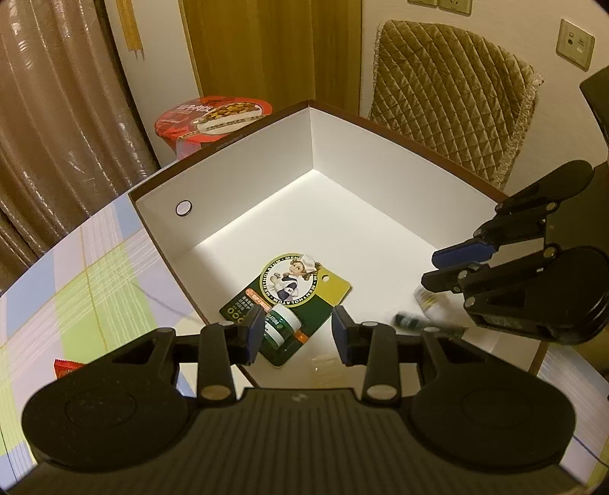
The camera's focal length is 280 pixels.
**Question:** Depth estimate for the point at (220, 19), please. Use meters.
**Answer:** 0.38

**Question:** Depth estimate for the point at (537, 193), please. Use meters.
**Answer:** 0.14

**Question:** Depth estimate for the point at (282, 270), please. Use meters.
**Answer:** 0.31

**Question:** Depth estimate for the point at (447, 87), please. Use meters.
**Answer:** 0.51

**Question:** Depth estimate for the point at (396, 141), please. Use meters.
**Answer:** 0.27

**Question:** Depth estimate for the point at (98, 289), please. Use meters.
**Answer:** 0.31

